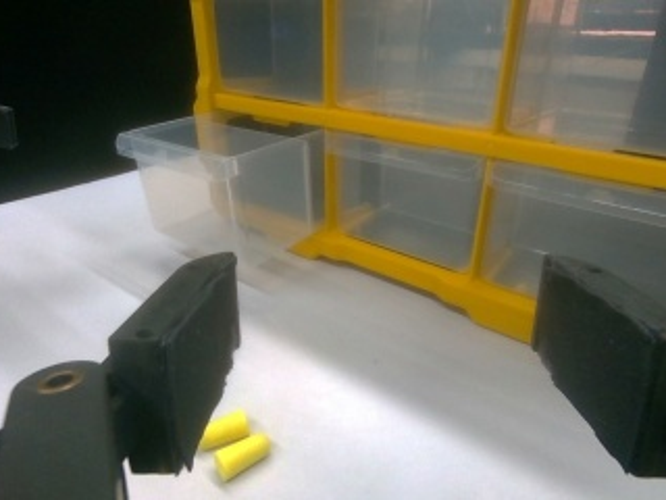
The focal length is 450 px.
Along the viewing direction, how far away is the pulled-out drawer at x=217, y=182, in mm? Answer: 285 millimeters from the camera.
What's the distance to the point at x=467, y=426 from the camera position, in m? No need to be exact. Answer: Approximately 0.22 meters.
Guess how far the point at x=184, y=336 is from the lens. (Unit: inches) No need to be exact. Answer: It's 3 inches away.
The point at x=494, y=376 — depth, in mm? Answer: The camera is 255 millimeters from the point at x=494, y=376.
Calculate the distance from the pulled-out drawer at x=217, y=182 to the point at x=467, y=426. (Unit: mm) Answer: Just about 200 millimeters.
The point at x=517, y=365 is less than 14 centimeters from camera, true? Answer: no
